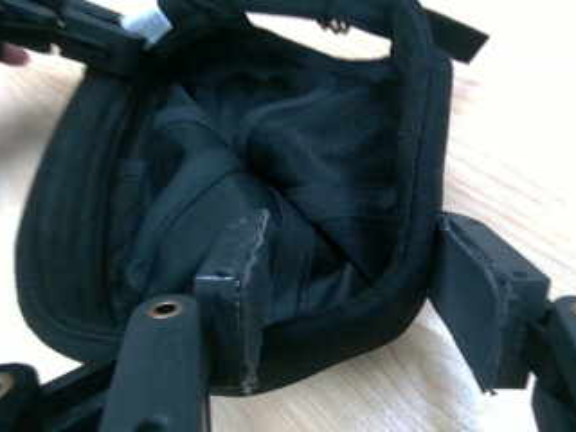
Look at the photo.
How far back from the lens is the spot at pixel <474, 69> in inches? I'd estimate 8.0 inches.
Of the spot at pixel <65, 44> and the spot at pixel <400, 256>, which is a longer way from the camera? The spot at pixel <65, 44>, it's more distant.
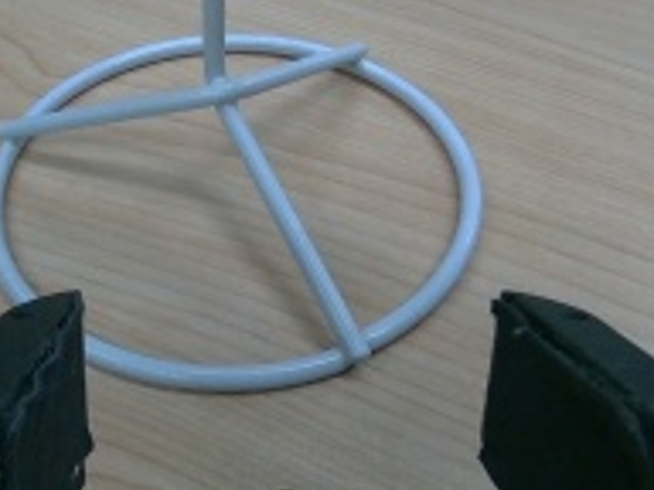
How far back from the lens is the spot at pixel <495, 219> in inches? I'd estimate 8.2 inches.
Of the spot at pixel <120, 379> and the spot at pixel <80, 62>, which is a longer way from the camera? The spot at pixel <80, 62>, it's more distant.
